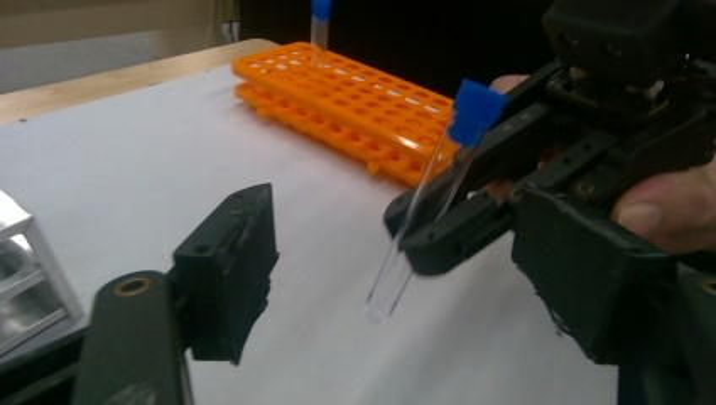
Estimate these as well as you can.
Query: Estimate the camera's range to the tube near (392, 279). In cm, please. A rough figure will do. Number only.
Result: 16
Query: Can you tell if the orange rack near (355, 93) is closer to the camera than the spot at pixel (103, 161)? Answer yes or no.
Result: No
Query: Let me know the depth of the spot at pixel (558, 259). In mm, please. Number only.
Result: 84
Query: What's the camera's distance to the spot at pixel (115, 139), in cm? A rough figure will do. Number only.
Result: 33
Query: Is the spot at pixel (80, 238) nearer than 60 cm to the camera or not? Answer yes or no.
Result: Yes
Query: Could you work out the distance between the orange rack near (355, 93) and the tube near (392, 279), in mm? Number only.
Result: 252
